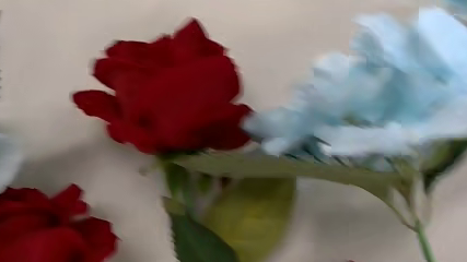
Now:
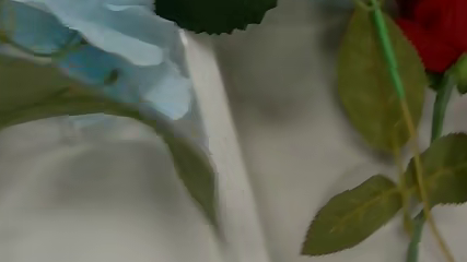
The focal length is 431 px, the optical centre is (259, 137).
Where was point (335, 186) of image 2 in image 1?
out of view
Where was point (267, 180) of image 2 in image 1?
out of view
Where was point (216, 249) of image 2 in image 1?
out of view
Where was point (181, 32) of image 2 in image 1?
out of view
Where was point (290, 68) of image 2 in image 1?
out of view
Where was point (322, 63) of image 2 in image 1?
out of view
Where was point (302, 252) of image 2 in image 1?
out of view
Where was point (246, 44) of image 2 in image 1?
out of view
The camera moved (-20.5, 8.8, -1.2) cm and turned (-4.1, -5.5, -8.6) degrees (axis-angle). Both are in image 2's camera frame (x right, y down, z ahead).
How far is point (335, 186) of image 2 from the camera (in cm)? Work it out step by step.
Same point in image 1: out of view, so can't triangulate
Depth ≈ 22.9 cm
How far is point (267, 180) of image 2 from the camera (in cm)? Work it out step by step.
Same point in image 1: out of view, so can't triangulate
Depth ≈ 22.2 cm
